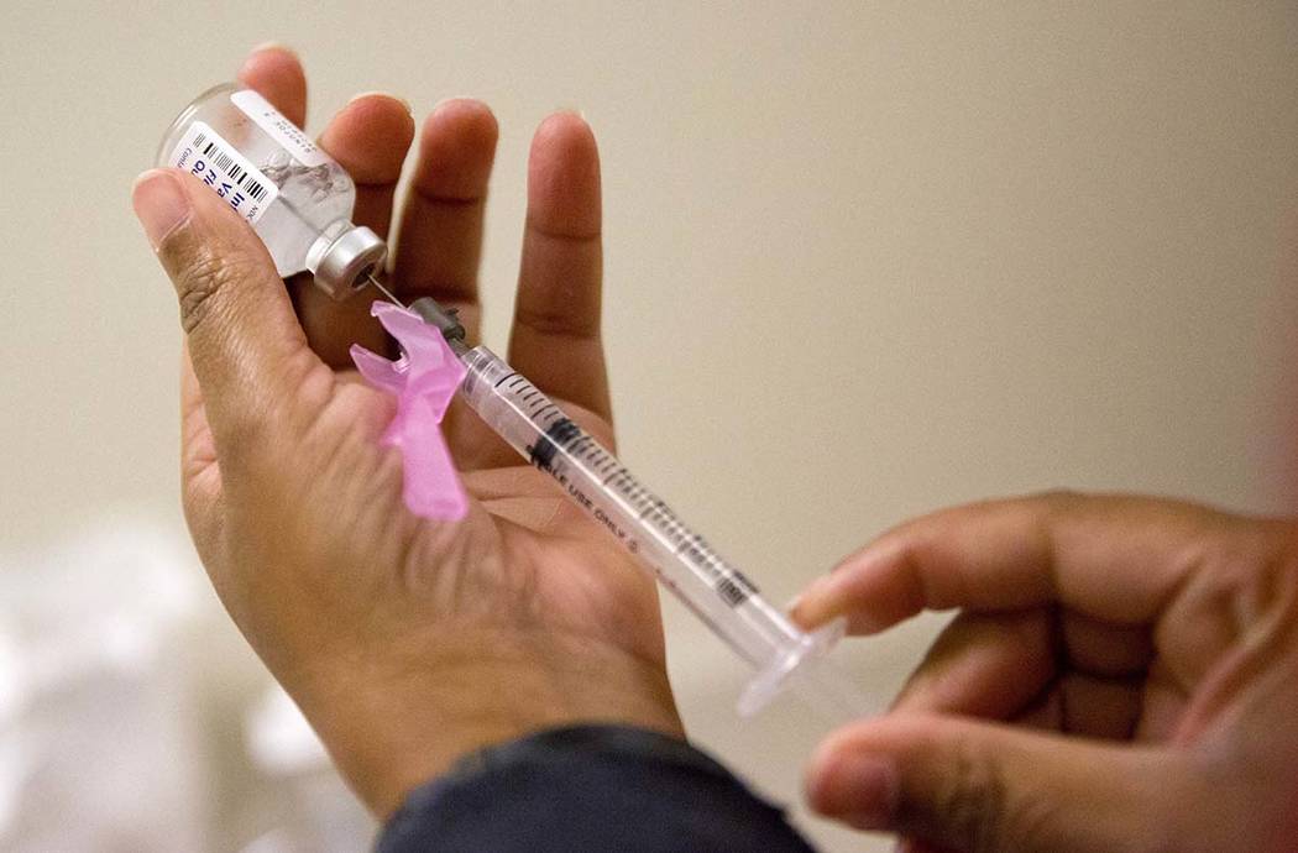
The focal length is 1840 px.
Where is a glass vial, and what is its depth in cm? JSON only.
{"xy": [277, 184], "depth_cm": 35.2}
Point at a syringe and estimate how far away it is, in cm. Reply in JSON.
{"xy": [648, 532], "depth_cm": 33.1}
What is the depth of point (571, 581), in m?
0.346
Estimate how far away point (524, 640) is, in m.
0.327
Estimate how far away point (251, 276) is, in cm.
34.4
